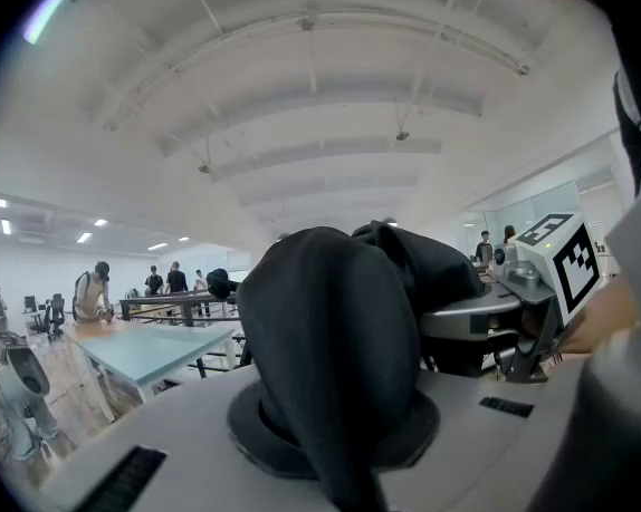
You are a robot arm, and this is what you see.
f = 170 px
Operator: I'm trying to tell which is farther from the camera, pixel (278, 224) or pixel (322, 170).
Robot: pixel (278, 224)
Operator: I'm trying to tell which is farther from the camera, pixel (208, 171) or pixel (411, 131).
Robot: pixel (411, 131)
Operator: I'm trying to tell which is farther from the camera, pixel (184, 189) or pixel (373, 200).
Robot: pixel (373, 200)
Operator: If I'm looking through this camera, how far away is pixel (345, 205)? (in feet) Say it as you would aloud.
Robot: seventeen feet
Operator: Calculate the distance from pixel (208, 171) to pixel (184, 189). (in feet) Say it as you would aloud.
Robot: four feet
